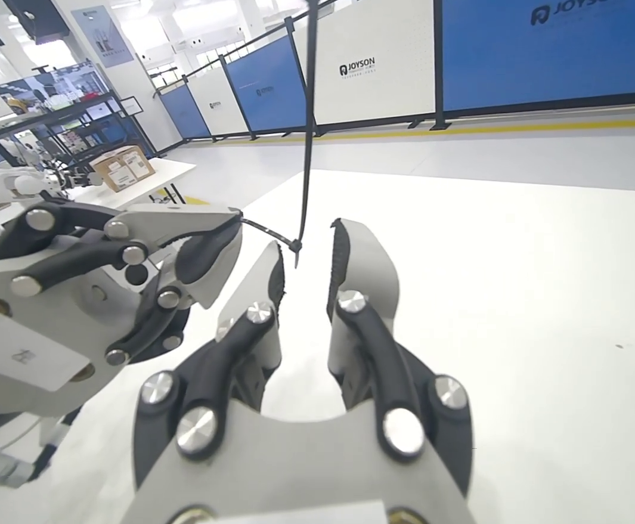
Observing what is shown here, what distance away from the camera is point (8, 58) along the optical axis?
3.259 m

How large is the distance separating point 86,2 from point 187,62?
54.81 inches

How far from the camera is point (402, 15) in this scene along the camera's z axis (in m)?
1.839

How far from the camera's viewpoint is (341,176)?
0.557 meters

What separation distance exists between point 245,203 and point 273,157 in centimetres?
92.3

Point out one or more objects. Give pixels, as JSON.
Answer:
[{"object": "zip tie", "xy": [308, 125]}]

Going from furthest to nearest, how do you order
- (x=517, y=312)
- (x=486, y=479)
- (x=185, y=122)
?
(x=185, y=122)
(x=517, y=312)
(x=486, y=479)

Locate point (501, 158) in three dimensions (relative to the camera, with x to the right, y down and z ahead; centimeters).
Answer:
(107.0, -60.7, 155.4)

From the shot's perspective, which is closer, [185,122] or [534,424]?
[534,424]

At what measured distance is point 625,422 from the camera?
6.81 inches

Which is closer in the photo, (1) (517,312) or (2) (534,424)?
(2) (534,424)

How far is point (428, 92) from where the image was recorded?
207.9cm

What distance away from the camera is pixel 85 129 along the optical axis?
3.164 m

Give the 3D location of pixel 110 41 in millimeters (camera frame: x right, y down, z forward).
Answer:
(-3144, -3359, 3752)

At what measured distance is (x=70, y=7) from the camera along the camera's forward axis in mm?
3371

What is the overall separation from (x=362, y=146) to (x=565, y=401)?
2.355 m

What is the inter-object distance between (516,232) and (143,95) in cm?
578.1

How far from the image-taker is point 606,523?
14.7 centimetres
